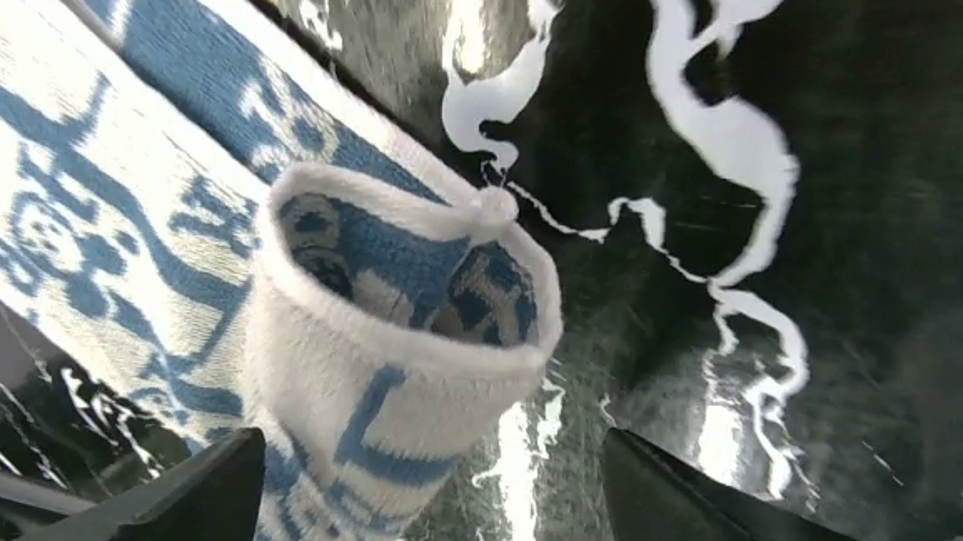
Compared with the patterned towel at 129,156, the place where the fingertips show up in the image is lower.
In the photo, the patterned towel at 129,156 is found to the left of the gripper.
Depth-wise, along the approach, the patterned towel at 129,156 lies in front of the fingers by 6 centimeters.
